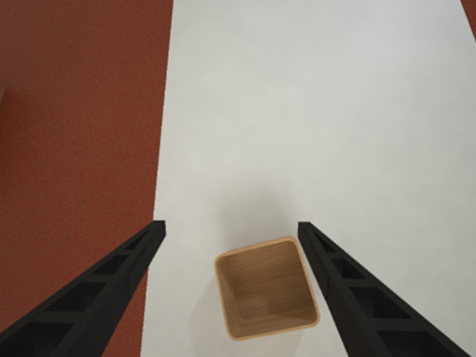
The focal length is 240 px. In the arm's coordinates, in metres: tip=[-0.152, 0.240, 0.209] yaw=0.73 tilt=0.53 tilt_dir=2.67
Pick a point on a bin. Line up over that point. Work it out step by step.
Bin: at (265, 290)
Going straight down, the gripper lands at: (273, 224)
Gap right in the image ≈ -0.014 m
Gap up in the image ≈ -0.086 m
Image right, in the arm's axes = (cos(yaw), sin(yaw)) = (cos(0.73), sin(0.73)) = (0.745, 0.667)
Image up, in the arm's axes = (-sin(yaw), cos(yaw)) = (-0.667, 0.745)
Move = gap right · image right + gap up · image up = -0.014 · (0.745, 0.667) + (-0.086) · (-0.667, 0.745) = (0.047, -0.073) m
New position = tip + move = (-0.152, 0.240) + (0.047, -0.073) = (-0.105, 0.167) m
Distance to move = √(0.047² + (-0.073)²) = 0.087 m
Already lined up (within 0.02 m)? 0.087 ≥ 0.02, so no
